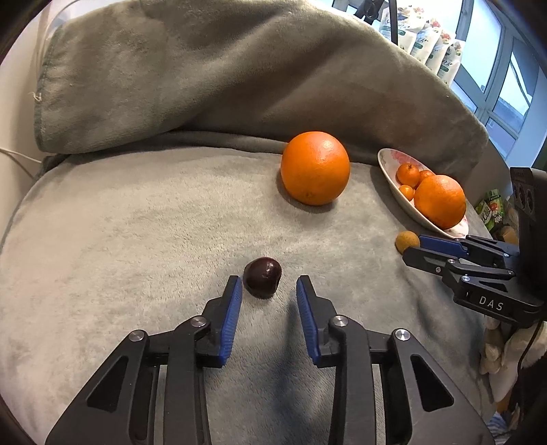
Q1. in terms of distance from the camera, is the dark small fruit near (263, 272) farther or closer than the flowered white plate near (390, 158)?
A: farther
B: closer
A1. B

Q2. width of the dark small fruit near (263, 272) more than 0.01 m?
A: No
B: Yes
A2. B

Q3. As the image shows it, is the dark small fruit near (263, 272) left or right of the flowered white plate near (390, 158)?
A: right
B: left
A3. B

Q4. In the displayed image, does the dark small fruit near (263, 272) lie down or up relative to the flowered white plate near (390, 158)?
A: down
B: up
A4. A

